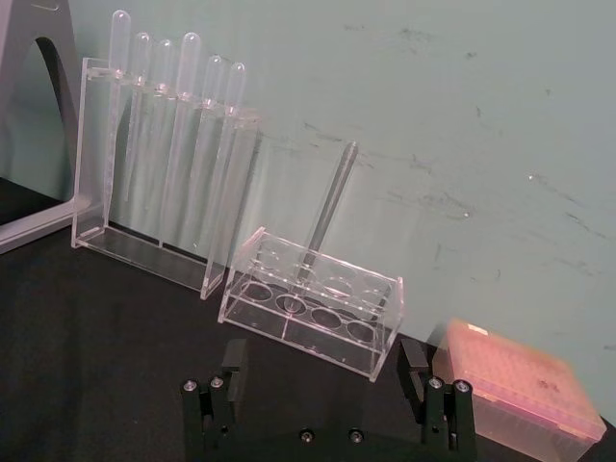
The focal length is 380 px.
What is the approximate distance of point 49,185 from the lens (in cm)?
47.3

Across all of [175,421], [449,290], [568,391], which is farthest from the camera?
[449,290]

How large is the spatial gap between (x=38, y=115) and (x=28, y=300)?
0.251 m

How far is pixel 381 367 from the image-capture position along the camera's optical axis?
14.28 inches

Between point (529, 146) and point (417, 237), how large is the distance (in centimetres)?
12.9

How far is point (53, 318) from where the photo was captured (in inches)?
11.91

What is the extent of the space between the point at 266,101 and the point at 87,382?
28.3 cm

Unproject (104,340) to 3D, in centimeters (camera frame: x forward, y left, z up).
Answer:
(29.8, 15.9, -8.6)

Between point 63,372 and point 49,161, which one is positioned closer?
point 63,372

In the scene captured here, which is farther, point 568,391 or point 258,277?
point 258,277

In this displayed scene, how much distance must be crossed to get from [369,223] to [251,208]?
12.9 cm

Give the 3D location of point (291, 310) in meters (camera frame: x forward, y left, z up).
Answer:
(0.386, 0.015, -0.080)

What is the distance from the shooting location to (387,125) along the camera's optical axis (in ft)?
1.163

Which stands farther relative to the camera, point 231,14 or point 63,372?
point 231,14

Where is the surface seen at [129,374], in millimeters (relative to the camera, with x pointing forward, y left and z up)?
(277, 130, -106)

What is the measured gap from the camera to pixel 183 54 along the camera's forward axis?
0.315 meters

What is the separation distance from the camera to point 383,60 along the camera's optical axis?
0.336m

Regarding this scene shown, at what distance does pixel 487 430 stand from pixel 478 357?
0.059 metres

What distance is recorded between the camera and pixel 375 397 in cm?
32.9

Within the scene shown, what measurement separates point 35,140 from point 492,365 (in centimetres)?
55.7

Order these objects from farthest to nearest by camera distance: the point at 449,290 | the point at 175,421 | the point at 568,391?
the point at 449,290 → the point at 568,391 → the point at 175,421

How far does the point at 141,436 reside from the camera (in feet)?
0.785

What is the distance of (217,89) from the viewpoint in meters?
0.331
